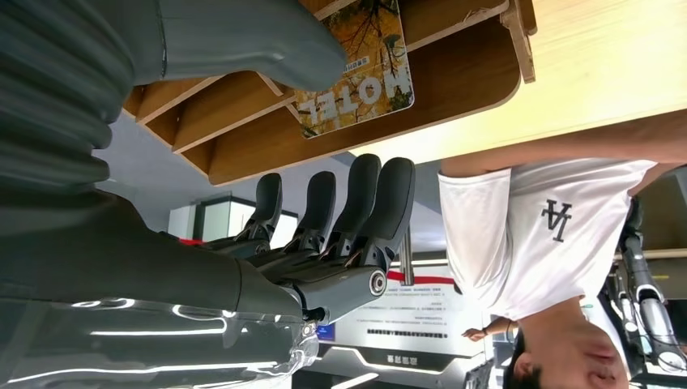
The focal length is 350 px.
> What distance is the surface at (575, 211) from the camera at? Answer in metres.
About 0.597 meters
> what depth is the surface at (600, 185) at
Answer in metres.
About 0.595 meters
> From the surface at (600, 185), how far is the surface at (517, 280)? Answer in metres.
About 0.217 meters
